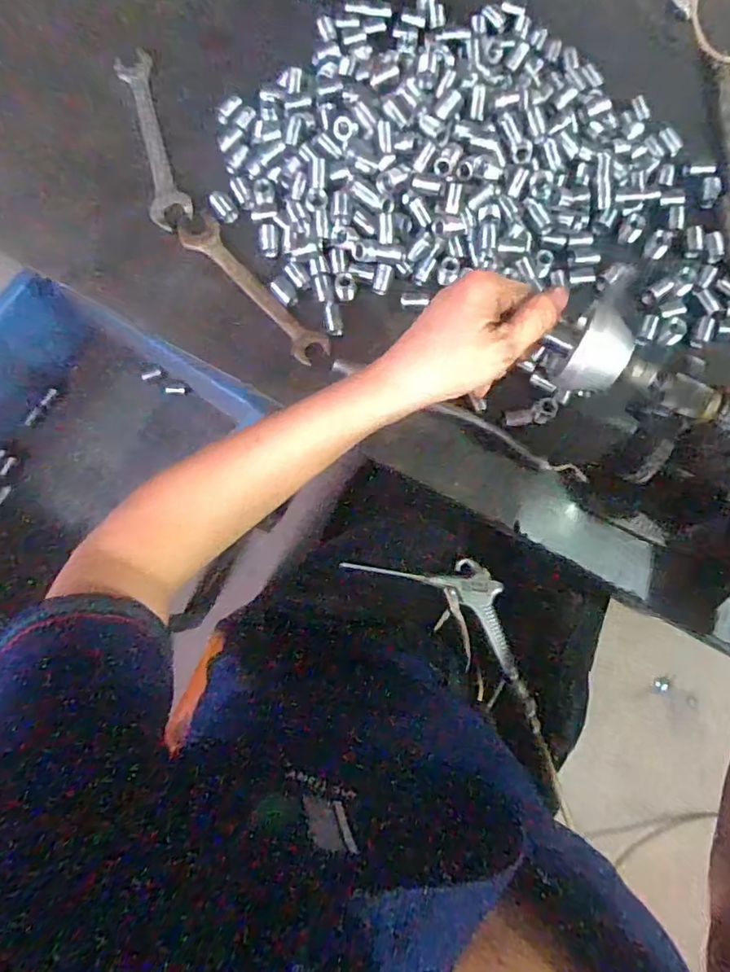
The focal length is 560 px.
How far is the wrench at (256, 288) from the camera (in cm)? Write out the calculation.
Edges: (185, 222), (313, 349)
Physical size across the line of sight ≈ 16.0 cm
Size in the image = √((313 − 185)² + (349 − 222)²) = 180 px
Distance from the camera = focal length × physical size / size in the image = 560 × 16.0 / 180 = 49.8 cm
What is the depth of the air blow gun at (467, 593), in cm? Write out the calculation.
Edges: (344, 562), (518, 678)
Physical size across the line of sight ≈ 22.0 cm
Size in the image = √((518 − 344)² + (678 − 562)²) = 209 px
Distance from the camera = focal length × physical size / size in the image = 560 × 22.0 / 209 = 58.9 cm
